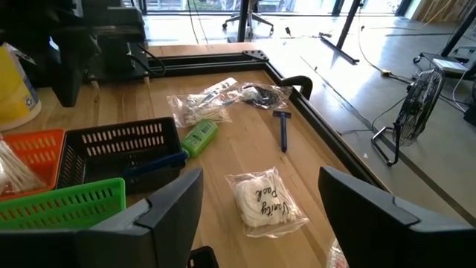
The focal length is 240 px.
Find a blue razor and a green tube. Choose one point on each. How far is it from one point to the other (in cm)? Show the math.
Blue razor: at (282, 128), depth ≈ 47.4 cm
Green tube: at (198, 138), depth ≈ 41.1 cm
Offset in the image plane ≈ 15.5 cm
Depth offset = 47.4 - 41.1 = 6.3 cm
Total distance = √(offset in the image plane² + depth offset²) = √(15.5² + 6.3²) = 16.7 cm
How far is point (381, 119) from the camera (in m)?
2.064
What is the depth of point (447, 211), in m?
1.428
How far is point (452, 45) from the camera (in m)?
2.944
